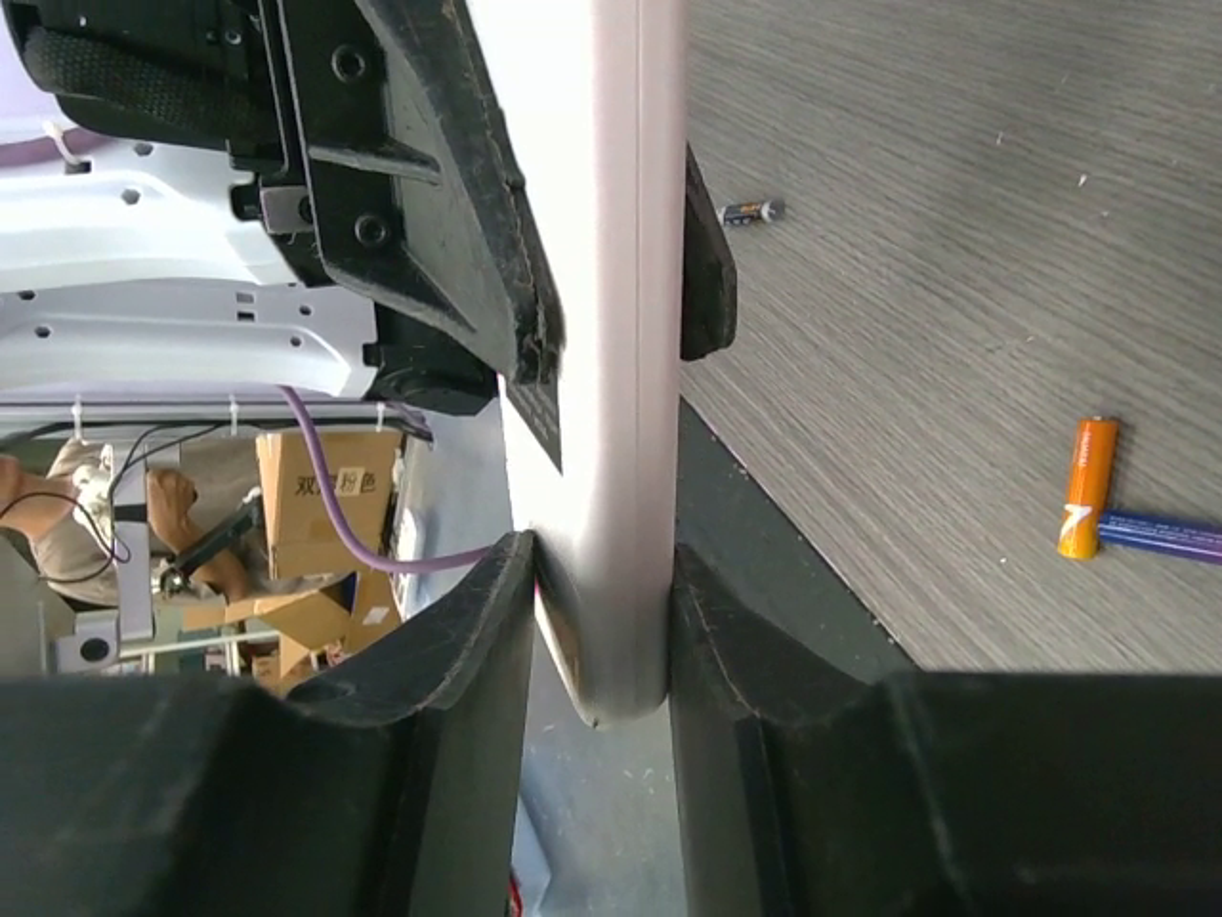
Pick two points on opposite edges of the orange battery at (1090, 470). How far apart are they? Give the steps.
Real size ≈ 4.2 cm
Edge pixels: (1076, 559), (1099, 420)
Apparent size = √((1099 - 1076)² + (559 - 420)²) = 141 px
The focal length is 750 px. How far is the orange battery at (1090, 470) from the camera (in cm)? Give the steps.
Depth = focal length · real size / apparent size = 750 · 4.2 / 141 = 22.3 cm
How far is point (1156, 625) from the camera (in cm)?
21.4
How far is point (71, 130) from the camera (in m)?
0.25
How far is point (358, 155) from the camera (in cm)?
13.3
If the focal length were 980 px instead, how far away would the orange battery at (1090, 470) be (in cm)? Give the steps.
Depth = focal length · real size / apparent size = 980 · 4.2 / 141 = 29.2 cm
